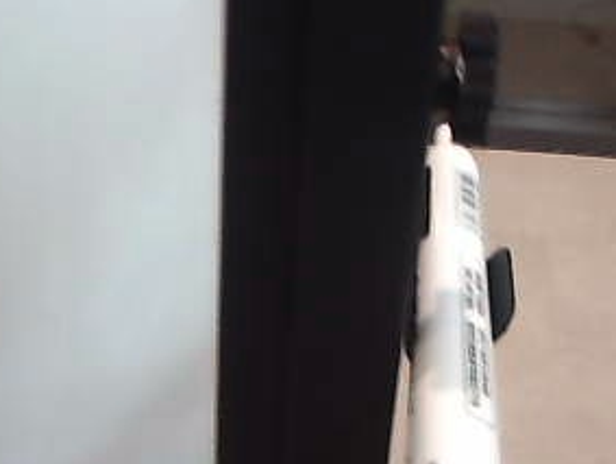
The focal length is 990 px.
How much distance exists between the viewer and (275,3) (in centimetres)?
15.9

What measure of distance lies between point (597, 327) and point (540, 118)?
0.495m

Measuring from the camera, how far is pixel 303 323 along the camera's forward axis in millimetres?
186

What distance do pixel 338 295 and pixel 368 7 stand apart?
0.180 ft

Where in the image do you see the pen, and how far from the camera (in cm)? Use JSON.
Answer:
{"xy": [460, 306], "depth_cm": 19.2}

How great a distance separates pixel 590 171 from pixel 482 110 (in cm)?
181.8

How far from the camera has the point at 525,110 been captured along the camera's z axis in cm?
186.5

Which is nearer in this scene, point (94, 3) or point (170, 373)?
point (94, 3)

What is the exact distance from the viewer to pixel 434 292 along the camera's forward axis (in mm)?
195

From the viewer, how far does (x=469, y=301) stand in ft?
0.636

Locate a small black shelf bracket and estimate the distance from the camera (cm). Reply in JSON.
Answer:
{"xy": [499, 288], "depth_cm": 20.6}

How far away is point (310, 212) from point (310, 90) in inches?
0.92

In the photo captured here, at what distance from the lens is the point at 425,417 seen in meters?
0.172

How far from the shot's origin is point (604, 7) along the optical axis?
175.9cm

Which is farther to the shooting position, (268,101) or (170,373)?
(170,373)

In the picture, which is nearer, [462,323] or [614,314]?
[462,323]

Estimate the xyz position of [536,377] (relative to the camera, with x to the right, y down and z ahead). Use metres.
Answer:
(0.318, 0.200, 1.418)

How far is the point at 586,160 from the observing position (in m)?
1.942

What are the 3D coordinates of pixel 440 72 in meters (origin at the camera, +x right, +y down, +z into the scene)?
(0.022, -0.026, 0.164)
